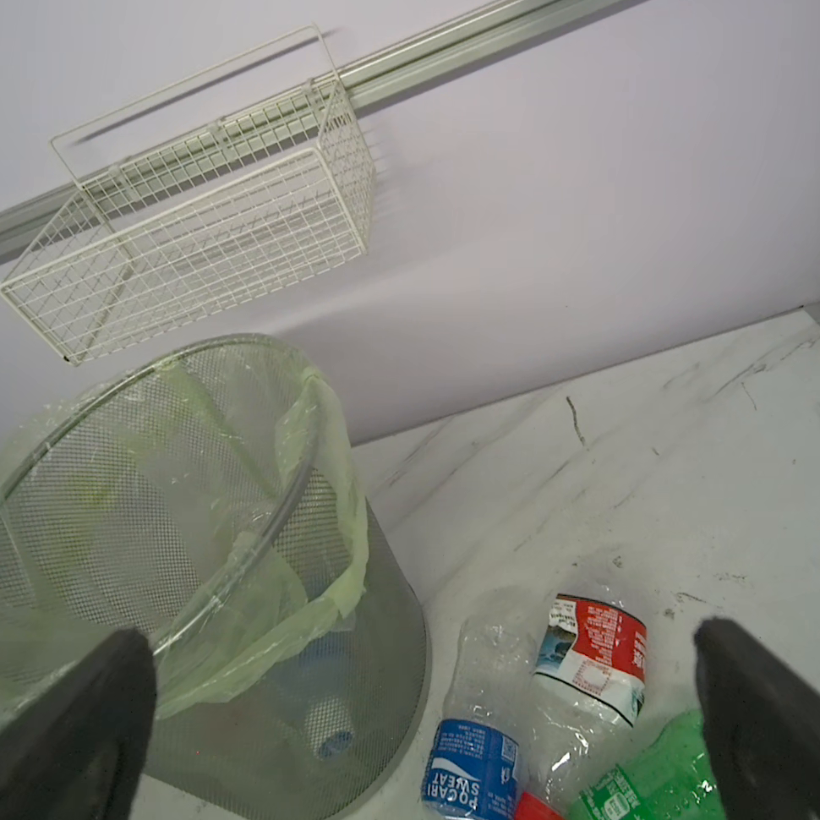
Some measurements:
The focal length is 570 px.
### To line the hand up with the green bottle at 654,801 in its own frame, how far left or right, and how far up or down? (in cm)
Right: 13.9 cm, down: 29.5 cm

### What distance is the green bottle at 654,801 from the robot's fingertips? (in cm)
Approximately 34.9 cm

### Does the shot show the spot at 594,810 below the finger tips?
Yes

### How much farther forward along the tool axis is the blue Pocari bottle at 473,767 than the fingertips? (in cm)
Approximately 15.7 cm

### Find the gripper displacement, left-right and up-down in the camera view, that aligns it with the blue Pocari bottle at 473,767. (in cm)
Right: 3.7 cm, down: 32.6 cm

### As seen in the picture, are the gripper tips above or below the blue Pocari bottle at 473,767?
Above

